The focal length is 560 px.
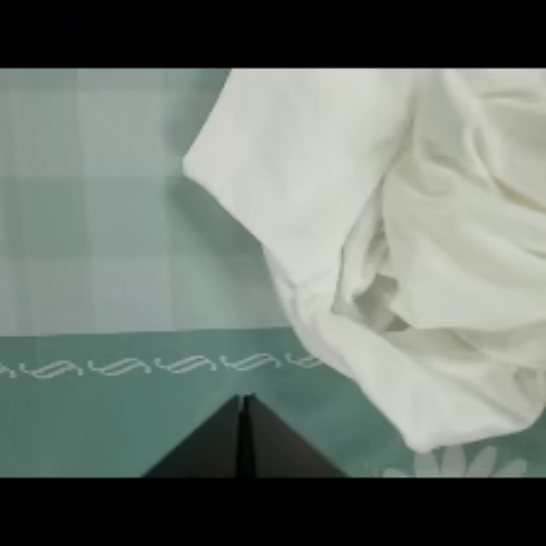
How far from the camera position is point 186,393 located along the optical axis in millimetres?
348

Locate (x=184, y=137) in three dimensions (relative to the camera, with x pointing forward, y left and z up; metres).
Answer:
(0.313, 0.030, 0.093)

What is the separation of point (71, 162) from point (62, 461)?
184 mm

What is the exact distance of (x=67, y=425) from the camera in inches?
13.65

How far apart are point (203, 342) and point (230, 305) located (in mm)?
28

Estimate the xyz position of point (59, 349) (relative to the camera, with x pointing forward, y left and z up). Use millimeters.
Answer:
(336, 107, -28)

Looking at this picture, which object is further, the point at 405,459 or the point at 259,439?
the point at 405,459

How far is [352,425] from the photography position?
35.7 centimetres

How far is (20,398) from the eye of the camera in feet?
1.118

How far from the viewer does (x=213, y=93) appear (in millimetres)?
309

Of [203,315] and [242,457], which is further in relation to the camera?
[203,315]

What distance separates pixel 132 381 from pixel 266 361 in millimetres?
84

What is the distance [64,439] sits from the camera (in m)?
0.349

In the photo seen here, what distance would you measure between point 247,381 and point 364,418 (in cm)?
7.9

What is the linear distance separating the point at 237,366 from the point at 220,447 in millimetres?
198

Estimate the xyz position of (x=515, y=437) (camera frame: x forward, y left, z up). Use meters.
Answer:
(0.348, -0.173, -0.083)

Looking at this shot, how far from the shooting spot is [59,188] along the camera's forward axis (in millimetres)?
315

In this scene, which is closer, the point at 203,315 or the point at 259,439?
the point at 259,439

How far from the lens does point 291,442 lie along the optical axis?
0.497 feet

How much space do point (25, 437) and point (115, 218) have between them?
14.8 centimetres

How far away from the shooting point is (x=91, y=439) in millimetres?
350
